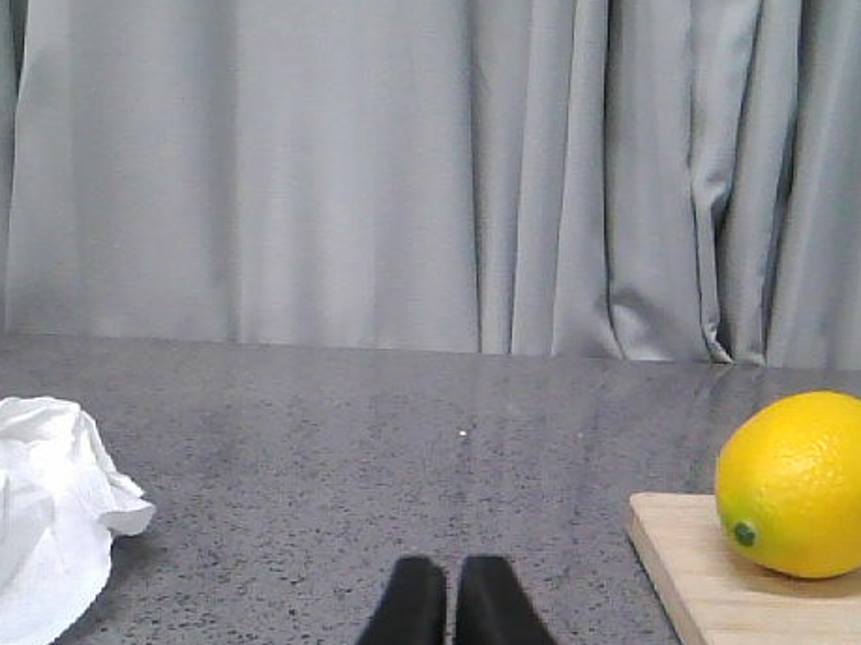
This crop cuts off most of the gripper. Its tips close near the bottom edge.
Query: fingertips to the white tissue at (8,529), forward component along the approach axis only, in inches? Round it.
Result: About 8in.
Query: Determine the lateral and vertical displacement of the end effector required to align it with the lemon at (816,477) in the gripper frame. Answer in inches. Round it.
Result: You'd move 5in to the right and 3in down.
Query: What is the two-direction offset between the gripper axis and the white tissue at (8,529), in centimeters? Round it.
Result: Go 16cm to the left and 11cm down.
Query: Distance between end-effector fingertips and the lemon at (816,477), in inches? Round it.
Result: It measures 10in.
